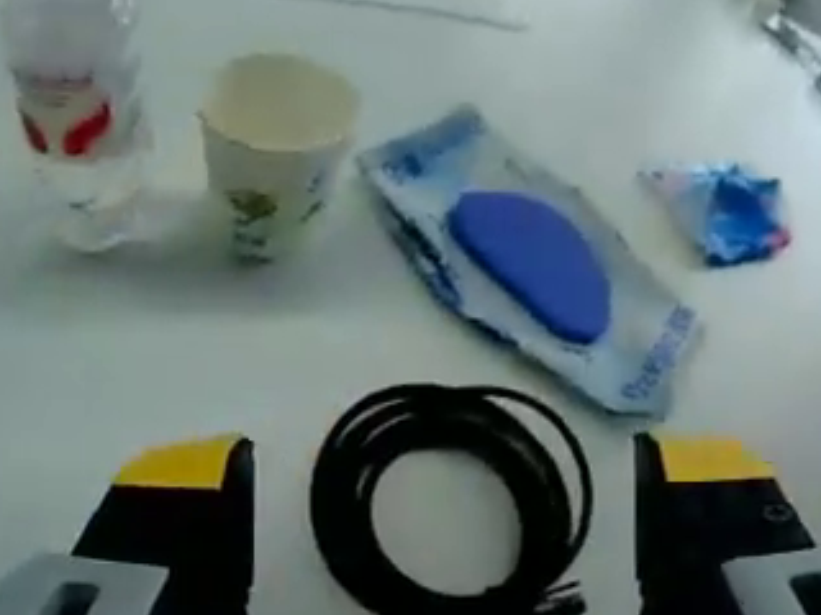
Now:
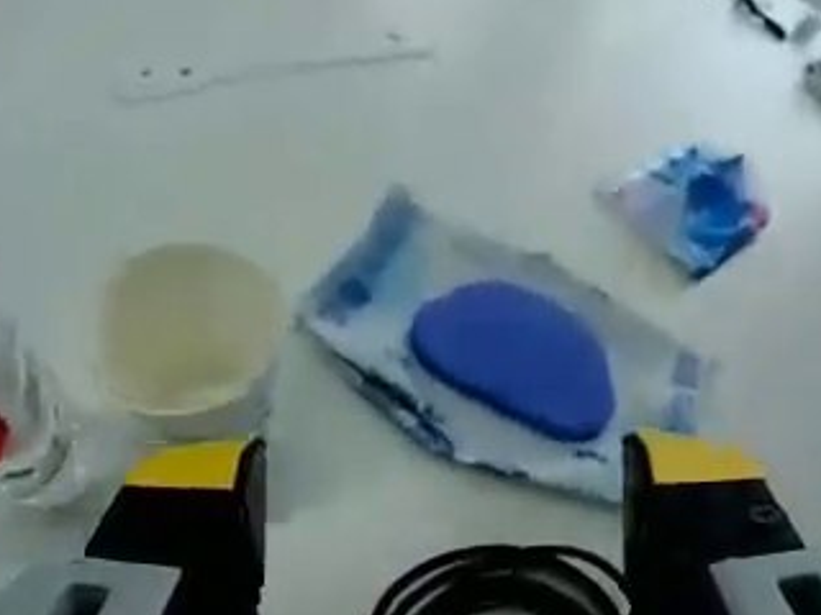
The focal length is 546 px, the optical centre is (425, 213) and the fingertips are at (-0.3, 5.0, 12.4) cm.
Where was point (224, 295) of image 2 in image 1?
[314, 90]
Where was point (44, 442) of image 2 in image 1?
[126, 168]
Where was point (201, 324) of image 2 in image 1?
[291, 99]
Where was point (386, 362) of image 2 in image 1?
[425, 221]
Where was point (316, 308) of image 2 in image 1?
[379, 163]
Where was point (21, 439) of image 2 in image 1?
[112, 143]
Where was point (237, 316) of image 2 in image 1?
[321, 103]
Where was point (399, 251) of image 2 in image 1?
[456, 147]
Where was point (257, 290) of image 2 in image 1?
[342, 94]
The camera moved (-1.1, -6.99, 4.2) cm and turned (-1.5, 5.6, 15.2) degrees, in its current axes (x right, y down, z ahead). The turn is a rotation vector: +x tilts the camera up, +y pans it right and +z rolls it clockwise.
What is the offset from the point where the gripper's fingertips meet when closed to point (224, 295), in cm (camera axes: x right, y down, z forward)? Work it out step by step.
In image 1: (314, 90)
Lens distortion: small
Without the rotation = (314, 90) rotated by (1.5, -5.6, -15.2) degrees = (225, 113)
Disparity in y = 113 - 295 = -182 px
Pixels from centre = 113 - 213 = -100 px
Depth = (focal length * move down - pixels from centre * move ahead) / disparity = (546 * (-6.99) - (-100) * 4.2) / (-182) = (-3816.54 - (-420)) / (-182) = -3396.54 / (-182) = 18.7 cm
Right of the camera ≈ -7.3 cm
Down from the camera ≈ 3.0 cm
Offset = (right, down, depth) - fingertips = (-7.3, 3.0, 18.7) - (-0.3, 5.0, 12.4) = (-7.0, -2.0, 6.3) cm
If I closed now, would that point be between the fingertips? no
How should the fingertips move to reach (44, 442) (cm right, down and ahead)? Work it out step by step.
In image 1: (126, 168)
Lens distortion: too large to triangulate
Depth by eye ≈ 14.4 cm
Right of the camera ≈ -13.3 cm
Down from the camera ≈ 8.0 cm
Offset = (right, down, depth) - fingertips = (-13.3, 8.0, 14.4) - (-0.3, 5.0, 12.4) = (-13.0, 3.0, 2.0) cm
If I closed now, would that point be between the fingertips? no
